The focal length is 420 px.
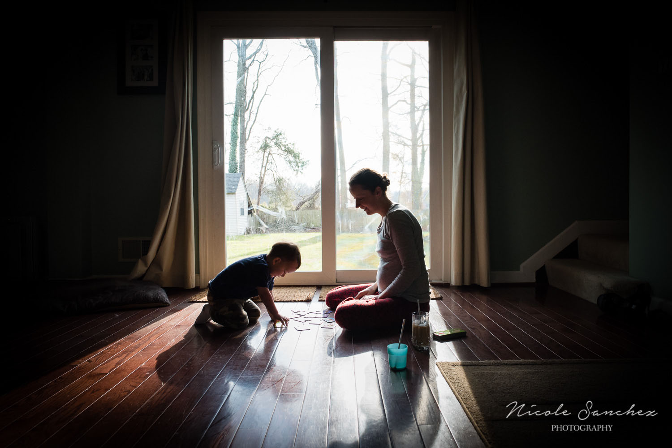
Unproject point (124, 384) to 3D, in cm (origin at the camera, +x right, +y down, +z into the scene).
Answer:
(-82, 63, 163)

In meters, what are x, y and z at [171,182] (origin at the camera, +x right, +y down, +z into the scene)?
(-1.33, -0.33, 3.39)

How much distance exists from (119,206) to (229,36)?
175cm

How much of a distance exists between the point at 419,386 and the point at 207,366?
2.96ft

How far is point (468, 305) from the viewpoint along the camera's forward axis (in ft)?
9.54

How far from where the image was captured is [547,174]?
3.62 m

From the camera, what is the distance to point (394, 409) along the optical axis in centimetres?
140

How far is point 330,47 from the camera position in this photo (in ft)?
11.8

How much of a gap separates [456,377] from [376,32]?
3015 mm

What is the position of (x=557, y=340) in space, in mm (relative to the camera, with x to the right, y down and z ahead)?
(1112, 588, 2104)

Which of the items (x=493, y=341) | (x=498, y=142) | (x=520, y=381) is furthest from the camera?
(x=498, y=142)

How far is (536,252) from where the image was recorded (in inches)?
143

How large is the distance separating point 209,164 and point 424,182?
6.17 ft

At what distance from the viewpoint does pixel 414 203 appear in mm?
3688

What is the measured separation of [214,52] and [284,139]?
0.95 m

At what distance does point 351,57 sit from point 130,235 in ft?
8.11

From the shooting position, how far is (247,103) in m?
3.64

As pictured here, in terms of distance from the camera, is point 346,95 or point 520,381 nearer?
point 520,381

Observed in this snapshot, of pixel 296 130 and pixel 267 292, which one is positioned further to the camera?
pixel 296 130

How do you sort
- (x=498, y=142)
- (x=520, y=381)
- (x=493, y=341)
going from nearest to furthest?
(x=520, y=381)
(x=493, y=341)
(x=498, y=142)

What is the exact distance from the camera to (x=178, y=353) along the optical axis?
1.99m

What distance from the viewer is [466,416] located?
1.35 meters

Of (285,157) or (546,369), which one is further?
(285,157)
